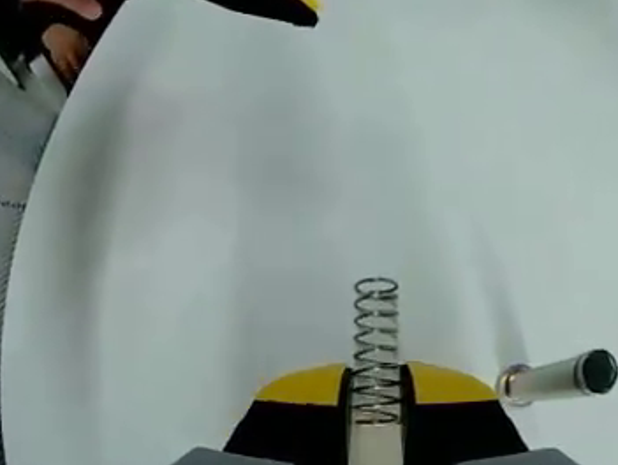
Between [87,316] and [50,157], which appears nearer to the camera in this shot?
[87,316]

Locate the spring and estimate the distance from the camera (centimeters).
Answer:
(379, 319), 13.2 centimeters

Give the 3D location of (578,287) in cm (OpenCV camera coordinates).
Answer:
(10.7, 2.5, 12.1)

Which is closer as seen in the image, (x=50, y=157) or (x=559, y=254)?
(x=559, y=254)

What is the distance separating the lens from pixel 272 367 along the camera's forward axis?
0.131 meters

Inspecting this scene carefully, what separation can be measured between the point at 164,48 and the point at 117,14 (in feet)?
0.437

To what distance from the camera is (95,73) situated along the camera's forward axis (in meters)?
0.245

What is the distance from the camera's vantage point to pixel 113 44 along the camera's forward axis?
0.860ft

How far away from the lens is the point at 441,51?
193 mm

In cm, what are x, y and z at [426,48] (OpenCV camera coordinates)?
(6.8, -11.0, 19.5)

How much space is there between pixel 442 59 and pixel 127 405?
23.9cm

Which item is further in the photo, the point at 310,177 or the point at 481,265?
the point at 310,177

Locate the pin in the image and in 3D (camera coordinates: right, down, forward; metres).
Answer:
[559,379], at (0.059, 0.038, 0.071)

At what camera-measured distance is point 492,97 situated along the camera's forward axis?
0.563 ft

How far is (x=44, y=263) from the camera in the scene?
0.170 metres

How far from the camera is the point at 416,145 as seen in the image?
0.538ft

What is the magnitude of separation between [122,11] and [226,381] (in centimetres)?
35.8

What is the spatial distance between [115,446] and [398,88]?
22.0 centimetres

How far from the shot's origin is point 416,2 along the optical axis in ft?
0.728
